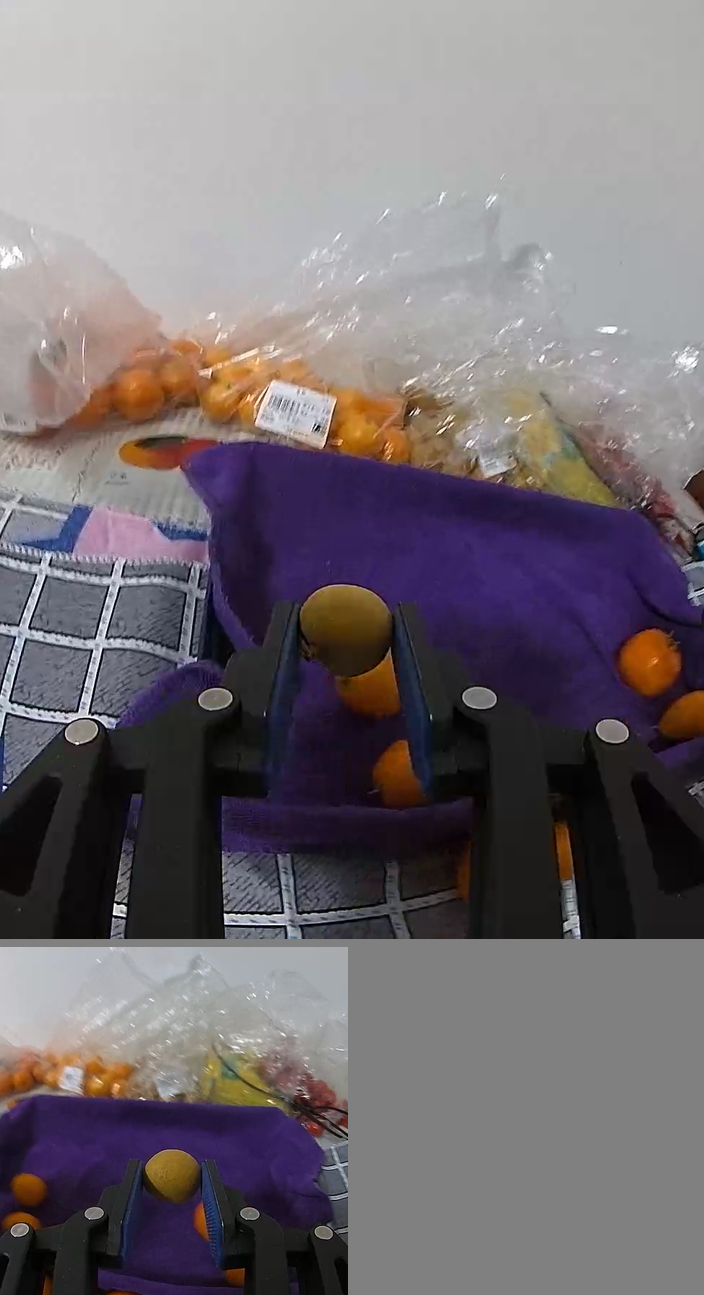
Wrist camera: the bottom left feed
depth to the yellow fruit at (172,1181):
0.109 m
more distant: the spot at pixel (272,1225) or the spot at pixel (142,953):
the spot at pixel (142,953)
depth at the spot at pixel (178,1219):
0.208 m
